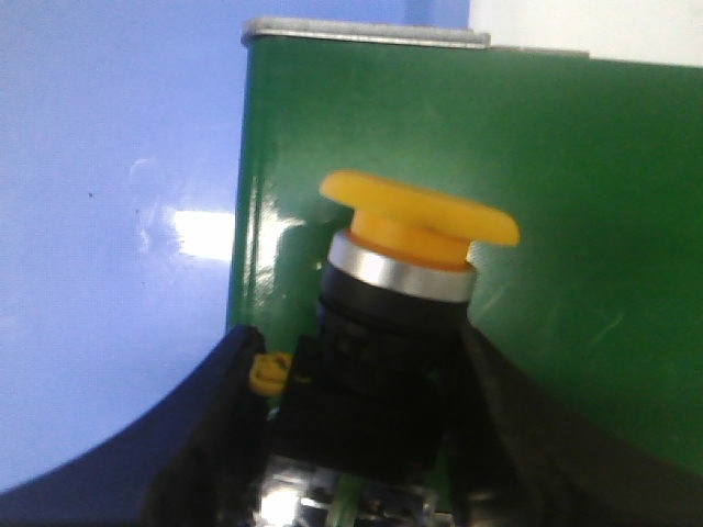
The distance between the lens and point <199, 332> is 0.239 m.
The photo places point <116, 262> at a depth of 0.241 m.
Of point <282, 377> and point <670, 400>, the one with the larger depth is point <670, 400>.
As far as I can tell, point <198, 86> is 0.244 m from the camera.
Seen from the camera, of point <531, 313> and point <266, 369> the further one is point <531, 313>.
